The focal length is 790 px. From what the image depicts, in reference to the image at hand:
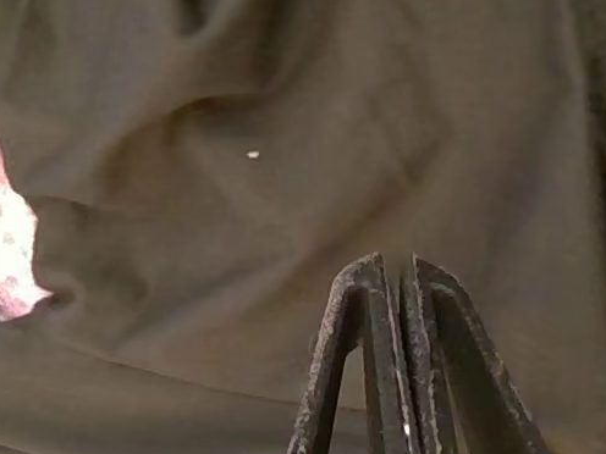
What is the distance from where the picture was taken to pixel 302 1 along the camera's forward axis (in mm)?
190

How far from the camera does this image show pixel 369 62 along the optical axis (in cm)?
18.6

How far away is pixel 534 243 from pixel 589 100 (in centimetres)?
3.2

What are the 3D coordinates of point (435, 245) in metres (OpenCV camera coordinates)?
(0.031, 0.005, 0.187)

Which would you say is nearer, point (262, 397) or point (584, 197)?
point (584, 197)

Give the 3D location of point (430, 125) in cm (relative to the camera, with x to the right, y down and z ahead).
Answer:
(2.9, -2.3, 18.1)

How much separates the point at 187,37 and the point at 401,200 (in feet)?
0.21

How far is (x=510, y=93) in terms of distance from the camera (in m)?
0.17

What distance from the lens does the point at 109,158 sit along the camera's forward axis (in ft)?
0.73

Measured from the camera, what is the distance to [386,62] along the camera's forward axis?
0.18 meters

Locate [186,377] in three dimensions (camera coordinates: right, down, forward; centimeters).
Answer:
(-3.5, 4.5, 23.6)

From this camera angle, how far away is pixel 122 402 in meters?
0.26

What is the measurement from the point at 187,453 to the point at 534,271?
12.7cm

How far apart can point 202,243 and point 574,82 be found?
0.366 feet

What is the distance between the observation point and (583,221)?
0.537 ft

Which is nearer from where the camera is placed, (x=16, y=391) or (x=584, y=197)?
(x=584, y=197)

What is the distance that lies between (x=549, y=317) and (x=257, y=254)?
0.08 metres

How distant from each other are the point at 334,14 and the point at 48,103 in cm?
8.9

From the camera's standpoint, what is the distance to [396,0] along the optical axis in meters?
0.18

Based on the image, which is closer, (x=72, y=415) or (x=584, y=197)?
(x=584, y=197)

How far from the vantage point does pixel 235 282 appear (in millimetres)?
221
